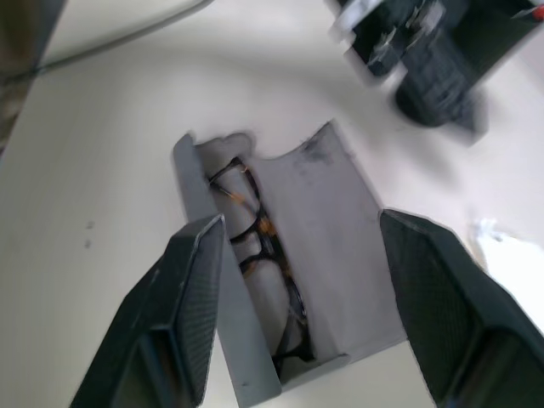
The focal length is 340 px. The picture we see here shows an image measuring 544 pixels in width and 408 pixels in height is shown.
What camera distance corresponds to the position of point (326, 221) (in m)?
0.237

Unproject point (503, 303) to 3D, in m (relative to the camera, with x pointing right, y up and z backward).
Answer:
(0.043, -0.018, -0.060)

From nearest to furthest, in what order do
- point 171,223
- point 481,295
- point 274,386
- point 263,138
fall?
point 481,295, point 274,386, point 171,223, point 263,138

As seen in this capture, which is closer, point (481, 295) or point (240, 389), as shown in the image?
point (481, 295)

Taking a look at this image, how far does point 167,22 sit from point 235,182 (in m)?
0.205

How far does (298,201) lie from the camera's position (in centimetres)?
24.1

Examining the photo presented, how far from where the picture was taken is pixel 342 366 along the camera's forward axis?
179 millimetres

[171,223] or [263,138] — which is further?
[263,138]

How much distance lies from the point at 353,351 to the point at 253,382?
6.9cm

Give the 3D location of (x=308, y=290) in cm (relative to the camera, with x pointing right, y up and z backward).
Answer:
(2.5, -5.3, -20.6)

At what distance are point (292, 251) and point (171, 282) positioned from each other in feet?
0.517

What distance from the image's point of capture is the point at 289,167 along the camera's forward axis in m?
0.257

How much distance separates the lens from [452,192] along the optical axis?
0.947 feet

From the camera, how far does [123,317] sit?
0.061 meters

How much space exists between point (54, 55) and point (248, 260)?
241 millimetres

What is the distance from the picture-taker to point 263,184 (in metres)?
0.242

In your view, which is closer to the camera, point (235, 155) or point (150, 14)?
point (235, 155)

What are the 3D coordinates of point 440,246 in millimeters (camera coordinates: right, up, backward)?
(37, -9, -71)

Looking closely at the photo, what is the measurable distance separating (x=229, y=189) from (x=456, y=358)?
183 mm

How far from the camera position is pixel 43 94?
25.3cm

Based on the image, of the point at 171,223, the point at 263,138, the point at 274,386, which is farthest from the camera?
the point at 263,138

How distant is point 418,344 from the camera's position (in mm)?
78
